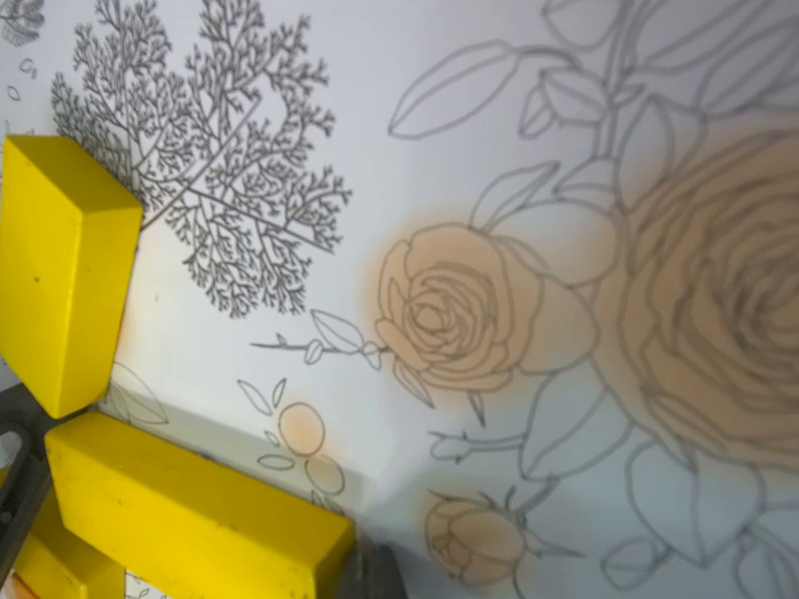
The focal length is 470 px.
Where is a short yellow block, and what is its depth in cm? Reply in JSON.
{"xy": [71, 219], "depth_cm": 9.9}
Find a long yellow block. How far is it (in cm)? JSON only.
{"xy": [241, 551], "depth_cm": 9.6}
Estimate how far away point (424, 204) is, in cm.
7.4
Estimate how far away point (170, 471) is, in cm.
11.3
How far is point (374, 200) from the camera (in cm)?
7.9
